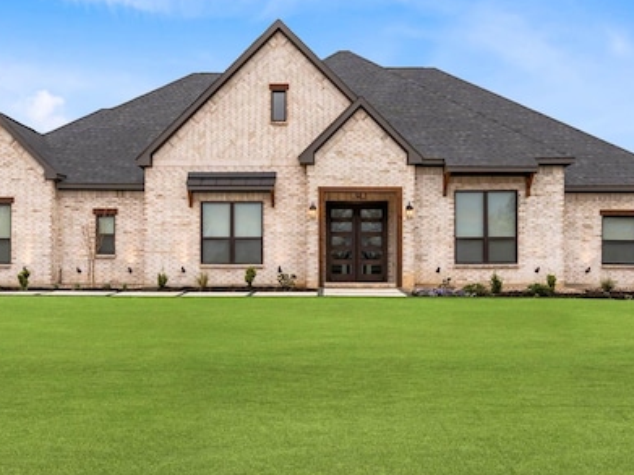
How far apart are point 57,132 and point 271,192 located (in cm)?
1133

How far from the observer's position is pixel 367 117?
2749 cm

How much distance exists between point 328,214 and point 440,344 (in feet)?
53.4

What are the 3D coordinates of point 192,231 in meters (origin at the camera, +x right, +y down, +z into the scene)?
(-4.54, -0.24, 28.82)

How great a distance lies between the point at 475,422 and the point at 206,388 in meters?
3.44

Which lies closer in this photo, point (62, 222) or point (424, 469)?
point (424, 469)

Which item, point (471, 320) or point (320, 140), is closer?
point (471, 320)

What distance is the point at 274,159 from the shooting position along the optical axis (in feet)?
93.7

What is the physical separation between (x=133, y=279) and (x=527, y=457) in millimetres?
24954

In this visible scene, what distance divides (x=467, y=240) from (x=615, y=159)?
7530 millimetres

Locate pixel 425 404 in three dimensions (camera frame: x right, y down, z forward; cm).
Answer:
(119, 183, 876)

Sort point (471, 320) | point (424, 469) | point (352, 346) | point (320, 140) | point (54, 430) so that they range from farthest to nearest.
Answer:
1. point (320, 140)
2. point (471, 320)
3. point (352, 346)
4. point (54, 430)
5. point (424, 469)

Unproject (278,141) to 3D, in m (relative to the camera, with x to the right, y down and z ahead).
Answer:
(-1.40, -3.46, 28.51)

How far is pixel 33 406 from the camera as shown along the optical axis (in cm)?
872

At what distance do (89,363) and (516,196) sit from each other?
20.0m

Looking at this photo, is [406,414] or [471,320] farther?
[471,320]

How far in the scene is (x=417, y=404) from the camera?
876 centimetres

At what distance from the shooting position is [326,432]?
753 centimetres

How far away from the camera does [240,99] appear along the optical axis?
28512 millimetres

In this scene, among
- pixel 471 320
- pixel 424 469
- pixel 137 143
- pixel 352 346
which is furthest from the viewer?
pixel 137 143

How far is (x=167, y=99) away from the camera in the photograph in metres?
35.9

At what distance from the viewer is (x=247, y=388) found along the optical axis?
31.9 feet

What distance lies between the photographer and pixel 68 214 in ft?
99.3
